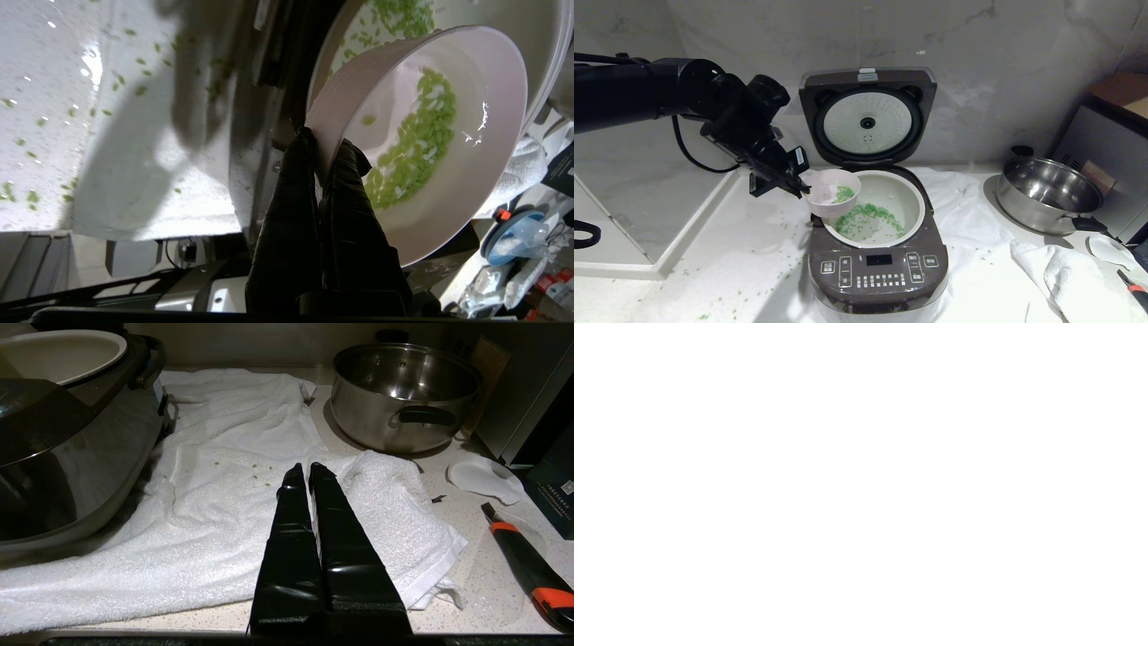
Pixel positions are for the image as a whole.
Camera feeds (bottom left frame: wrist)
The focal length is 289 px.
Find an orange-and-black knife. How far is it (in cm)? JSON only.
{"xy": [528, 561], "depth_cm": 33.8}
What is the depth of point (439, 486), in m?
0.45
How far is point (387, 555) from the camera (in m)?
0.30
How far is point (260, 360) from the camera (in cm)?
70.3
